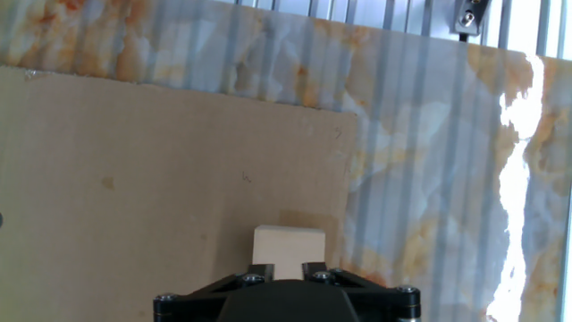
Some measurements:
Estimate the real-world distance between the surface at (x=105, y=21) and the surface at (x=121, y=274). [cm]
26.7
Could you estimate how far the surface at (x=105, y=21) is from the camera? [cm]
43.5
Find the distance between the surface at (x=121, y=274) and the camera. [cm]
40.4
